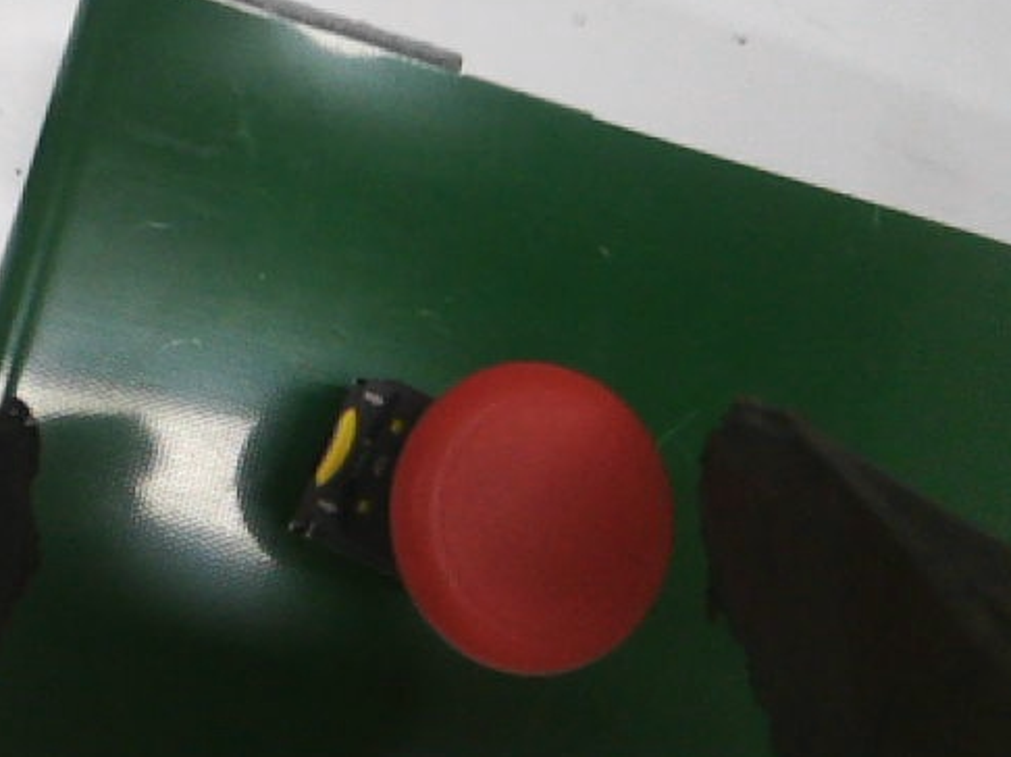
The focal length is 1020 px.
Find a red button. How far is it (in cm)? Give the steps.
Location: (533, 504)
Edge pixels: (532, 364), (532, 672)
Size in the image = 672 − 364 = 308 px
Actual size ≈ 3.8 cm
Distance from the camera = focal length × actual size / size in the image = 1020 × 3.8 / 308 = 12.6 cm
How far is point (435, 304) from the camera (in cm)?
20.8
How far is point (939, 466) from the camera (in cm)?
23.1
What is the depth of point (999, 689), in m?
0.066
